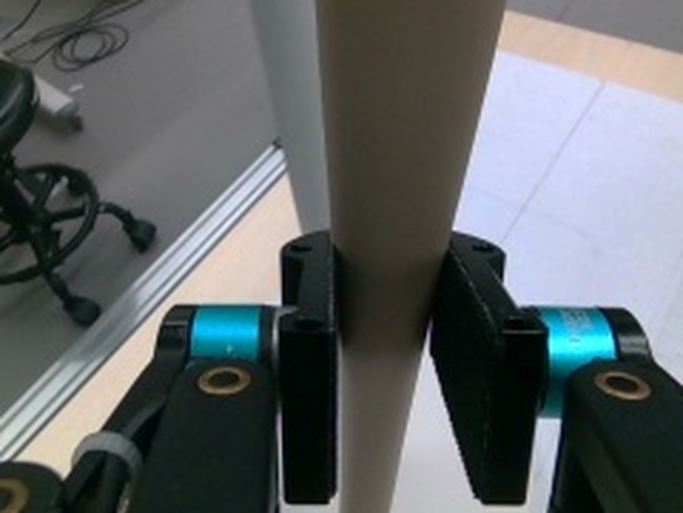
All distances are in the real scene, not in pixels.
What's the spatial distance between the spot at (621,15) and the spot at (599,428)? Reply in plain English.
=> The 3D distance between the spot at (621,15) and the spot at (599,428) comes to 1.97 meters.
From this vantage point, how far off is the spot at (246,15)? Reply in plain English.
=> The depth of the spot at (246,15) is 1.97 meters.
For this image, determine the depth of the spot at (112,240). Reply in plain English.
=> From the lens, the spot at (112,240) is about 1.45 meters away.
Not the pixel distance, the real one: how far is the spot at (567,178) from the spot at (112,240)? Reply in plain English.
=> Measured point to point, the spot at (567,178) and the spot at (112,240) are 1.17 meters apart.
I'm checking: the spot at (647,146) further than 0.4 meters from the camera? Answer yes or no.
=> yes
